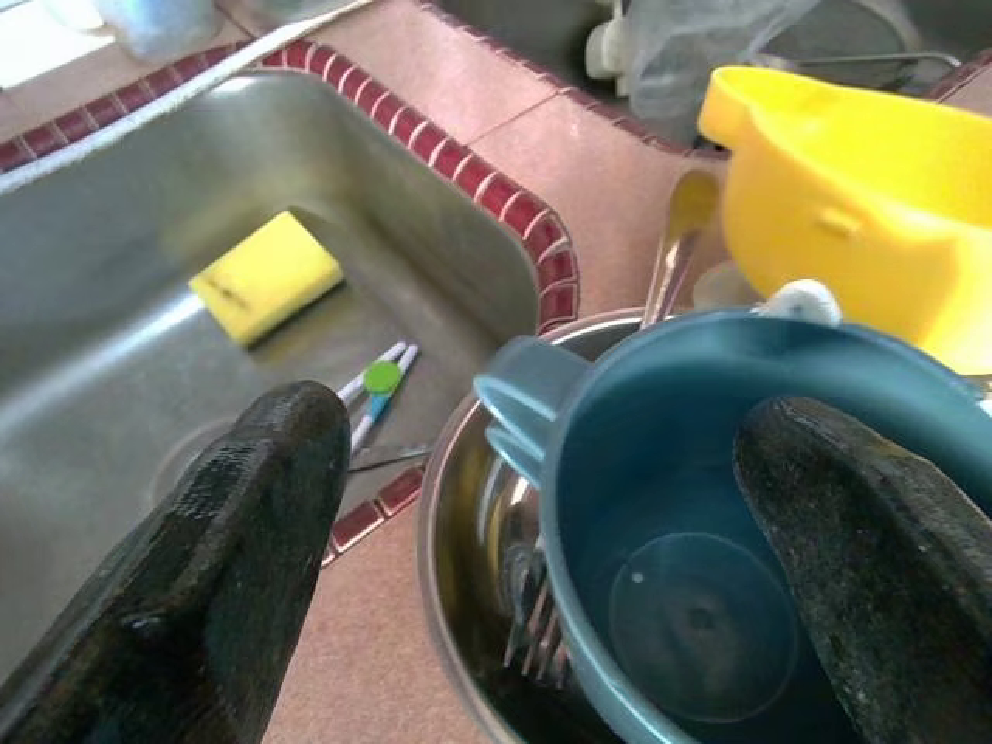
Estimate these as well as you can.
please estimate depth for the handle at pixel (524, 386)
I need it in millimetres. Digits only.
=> 139
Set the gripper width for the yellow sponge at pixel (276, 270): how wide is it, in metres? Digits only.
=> 0.089
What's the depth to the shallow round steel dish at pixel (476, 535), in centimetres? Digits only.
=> 18.2
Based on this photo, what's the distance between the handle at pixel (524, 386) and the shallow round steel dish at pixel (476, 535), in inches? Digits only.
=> 2.5
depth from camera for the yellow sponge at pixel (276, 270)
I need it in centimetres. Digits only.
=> 45.1
